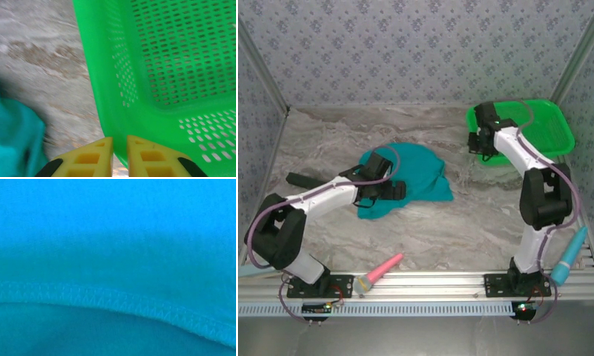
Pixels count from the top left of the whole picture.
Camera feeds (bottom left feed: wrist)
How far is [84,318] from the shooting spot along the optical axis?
102 mm

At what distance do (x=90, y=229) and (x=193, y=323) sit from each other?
5.2cm

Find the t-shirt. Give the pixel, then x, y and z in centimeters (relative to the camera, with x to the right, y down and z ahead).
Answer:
(137, 219), at (0.7, -1.8, 10.4)

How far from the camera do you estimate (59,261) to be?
101 mm

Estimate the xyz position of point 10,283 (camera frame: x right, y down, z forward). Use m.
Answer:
(-0.037, 0.006, 0.098)

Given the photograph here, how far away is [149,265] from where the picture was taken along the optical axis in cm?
10.4

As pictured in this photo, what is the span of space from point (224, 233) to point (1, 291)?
8.5 centimetres

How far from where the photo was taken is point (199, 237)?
0.11 m

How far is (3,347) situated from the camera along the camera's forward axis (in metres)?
0.10

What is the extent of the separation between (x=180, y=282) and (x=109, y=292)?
0.03 meters

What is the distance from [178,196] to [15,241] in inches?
2.43

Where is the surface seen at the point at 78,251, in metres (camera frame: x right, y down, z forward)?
(-0.014, -0.006, 0.101)

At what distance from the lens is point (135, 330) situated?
10.4 cm

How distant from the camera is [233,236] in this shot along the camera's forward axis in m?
0.11

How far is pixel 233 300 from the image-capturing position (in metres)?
0.11
